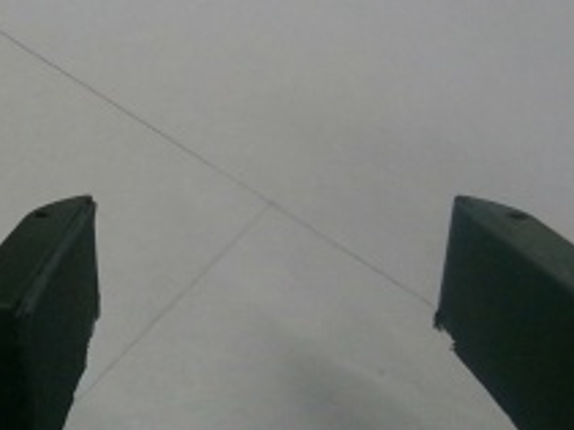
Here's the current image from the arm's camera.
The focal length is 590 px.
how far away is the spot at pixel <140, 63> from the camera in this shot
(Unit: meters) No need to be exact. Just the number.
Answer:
0.21
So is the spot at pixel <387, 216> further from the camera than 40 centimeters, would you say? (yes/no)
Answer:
No
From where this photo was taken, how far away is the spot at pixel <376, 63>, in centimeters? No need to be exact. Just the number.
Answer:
21
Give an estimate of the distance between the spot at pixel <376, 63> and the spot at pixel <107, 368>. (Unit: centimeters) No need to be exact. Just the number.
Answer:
13
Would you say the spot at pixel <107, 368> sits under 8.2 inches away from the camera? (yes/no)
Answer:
Yes
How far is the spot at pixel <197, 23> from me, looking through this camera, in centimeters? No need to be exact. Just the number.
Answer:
22
